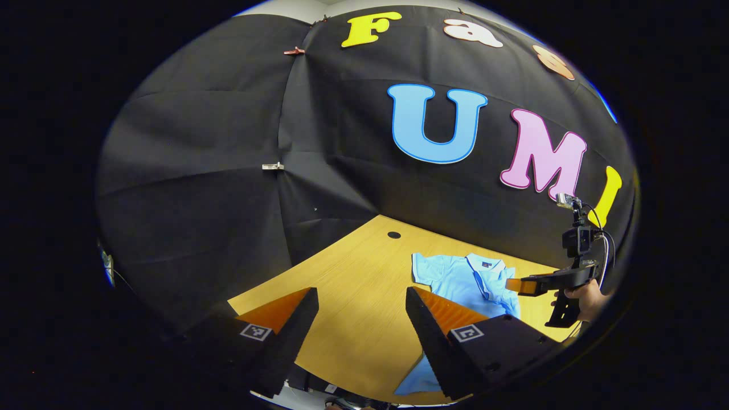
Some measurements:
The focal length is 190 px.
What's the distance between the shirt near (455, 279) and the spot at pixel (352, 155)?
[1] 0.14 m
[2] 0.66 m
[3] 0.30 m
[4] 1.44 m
[2] 0.66 m
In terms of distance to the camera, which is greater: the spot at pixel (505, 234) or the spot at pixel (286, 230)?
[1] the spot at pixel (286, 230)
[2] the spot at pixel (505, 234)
[1] the spot at pixel (286, 230)
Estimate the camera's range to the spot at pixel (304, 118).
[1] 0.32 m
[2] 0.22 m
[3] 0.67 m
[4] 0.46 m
[3] 0.67 m
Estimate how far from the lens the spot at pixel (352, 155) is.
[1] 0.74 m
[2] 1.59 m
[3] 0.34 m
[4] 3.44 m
[1] 0.74 m
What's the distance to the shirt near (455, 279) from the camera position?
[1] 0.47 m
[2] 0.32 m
[1] 0.47 m
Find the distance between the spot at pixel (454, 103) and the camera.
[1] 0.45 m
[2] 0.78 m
[1] 0.45 m
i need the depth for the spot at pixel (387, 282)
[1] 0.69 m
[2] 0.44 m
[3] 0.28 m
[2] 0.44 m
